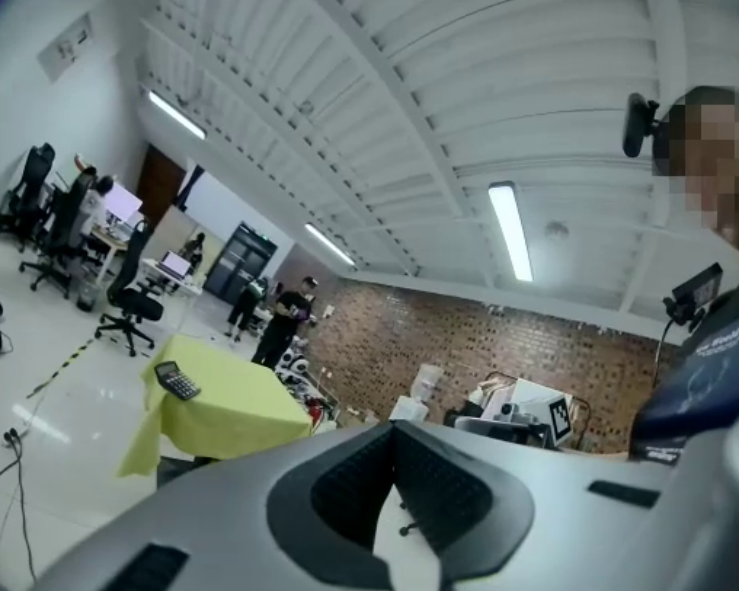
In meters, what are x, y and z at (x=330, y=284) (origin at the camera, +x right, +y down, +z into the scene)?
(-0.993, -0.284, 5.658)

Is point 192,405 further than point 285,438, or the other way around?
point 285,438

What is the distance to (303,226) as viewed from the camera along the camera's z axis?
4458mm

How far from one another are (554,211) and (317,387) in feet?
14.542

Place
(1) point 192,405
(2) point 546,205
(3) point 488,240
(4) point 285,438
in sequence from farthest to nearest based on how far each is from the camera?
(3) point 488,240 → (2) point 546,205 → (4) point 285,438 → (1) point 192,405

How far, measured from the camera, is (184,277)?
2408mm

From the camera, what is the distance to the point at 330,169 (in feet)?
8.759

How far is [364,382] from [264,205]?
3825 millimetres

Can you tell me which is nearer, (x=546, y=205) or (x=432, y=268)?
(x=546, y=205)

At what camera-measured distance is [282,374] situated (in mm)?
3480

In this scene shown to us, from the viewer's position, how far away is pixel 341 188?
9.255 ft

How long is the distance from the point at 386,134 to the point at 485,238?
1.569m

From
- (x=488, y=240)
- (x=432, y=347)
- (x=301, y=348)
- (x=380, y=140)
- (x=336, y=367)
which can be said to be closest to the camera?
(x=380, y=140)

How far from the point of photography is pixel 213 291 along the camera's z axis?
6895 mm

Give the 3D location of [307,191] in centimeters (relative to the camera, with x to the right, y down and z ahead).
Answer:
(-103.6, -173.1, 347.2)

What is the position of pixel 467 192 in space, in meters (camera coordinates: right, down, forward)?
(0.959, -1.038, 1.976)

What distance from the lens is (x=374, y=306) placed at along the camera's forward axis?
417.0 centimetres

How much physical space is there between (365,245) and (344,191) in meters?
1.498

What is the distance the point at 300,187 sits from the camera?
11.314 feet

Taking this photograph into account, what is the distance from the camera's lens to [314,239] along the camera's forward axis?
4718 mm

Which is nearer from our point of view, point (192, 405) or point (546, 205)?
point (192, 405)

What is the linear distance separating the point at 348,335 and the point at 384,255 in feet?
5.628

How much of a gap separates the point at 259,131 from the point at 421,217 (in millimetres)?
2533
